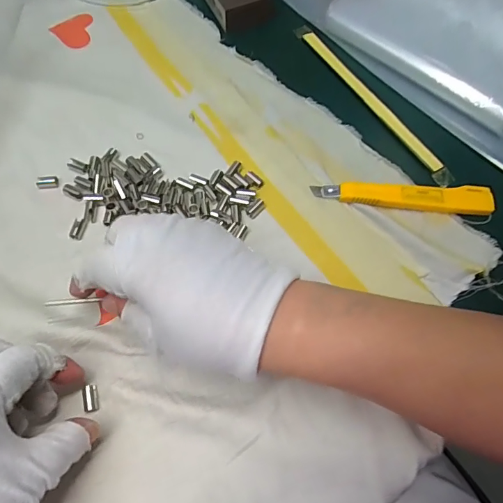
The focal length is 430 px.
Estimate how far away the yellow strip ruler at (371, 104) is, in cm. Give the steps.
Edges: (305, 33), (439, 169)
Actual span parallel to the image plane ≈ 16.5 cm
Span in pixels = √((439 - 305)² + (169 - 33)²) = 191 px
Distance = focal length × actual span / span in pixels = 430 × 16.5 / 191 = 37.1 cm
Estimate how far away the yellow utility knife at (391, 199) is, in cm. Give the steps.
Edges: (311, 190), (494, 202)
Actual span parallel to the image plane ≈ 13.9 cm
Span in pixels = √((494 - 311)² + (202 - 190)²) = 183 px
Distance = focal length × actual span / span in pixels = 430 × 13.9 / 183 = 32.7 cm
